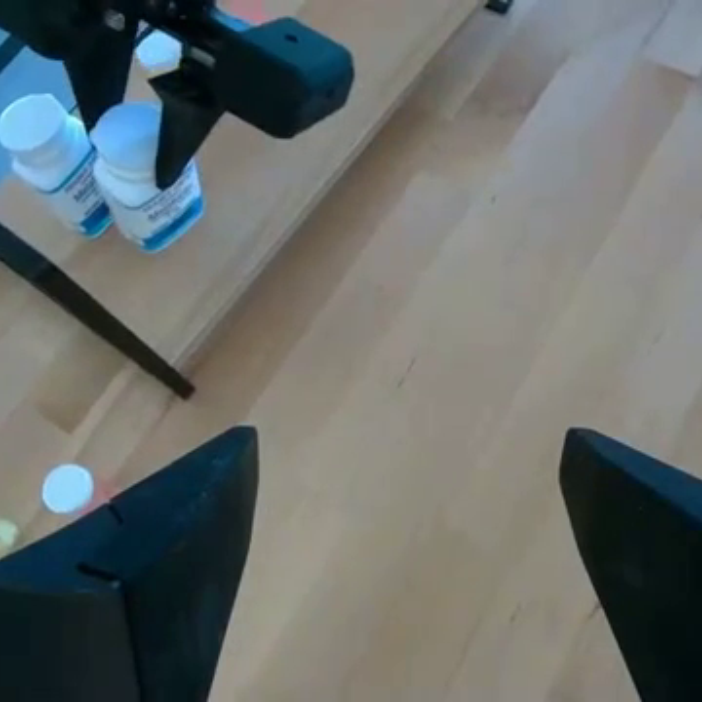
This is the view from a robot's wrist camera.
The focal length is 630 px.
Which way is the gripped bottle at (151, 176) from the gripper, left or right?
Left

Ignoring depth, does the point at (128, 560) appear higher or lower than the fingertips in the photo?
Lower

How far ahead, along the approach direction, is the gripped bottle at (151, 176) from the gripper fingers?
~251 mm

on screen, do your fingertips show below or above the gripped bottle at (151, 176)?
Below

